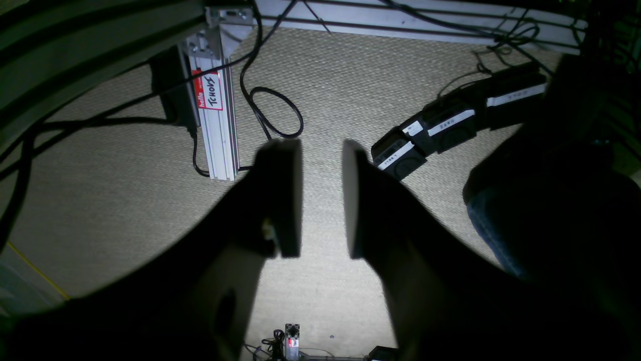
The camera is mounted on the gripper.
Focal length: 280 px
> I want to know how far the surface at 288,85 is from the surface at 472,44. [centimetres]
36.4
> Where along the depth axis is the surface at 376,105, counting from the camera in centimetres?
60.0
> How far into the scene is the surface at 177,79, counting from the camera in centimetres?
47.4
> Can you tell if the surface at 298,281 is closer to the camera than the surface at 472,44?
no
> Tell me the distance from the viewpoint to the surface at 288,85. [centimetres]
57.4
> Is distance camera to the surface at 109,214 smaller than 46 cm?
no
